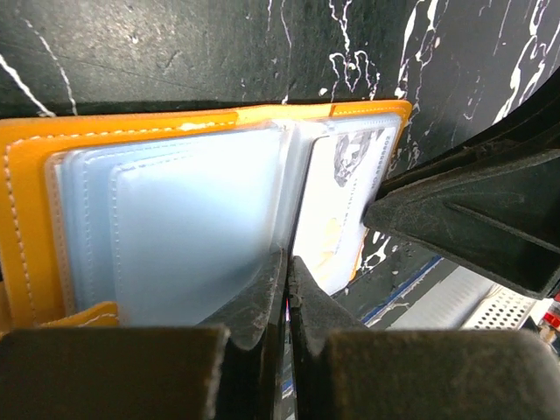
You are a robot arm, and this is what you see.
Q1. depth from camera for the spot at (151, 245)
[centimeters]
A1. Around 10.4 centimeters

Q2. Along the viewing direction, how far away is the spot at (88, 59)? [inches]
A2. Around 3.1 inches

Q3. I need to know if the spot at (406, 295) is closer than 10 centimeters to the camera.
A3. No

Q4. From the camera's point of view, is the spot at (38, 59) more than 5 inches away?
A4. No

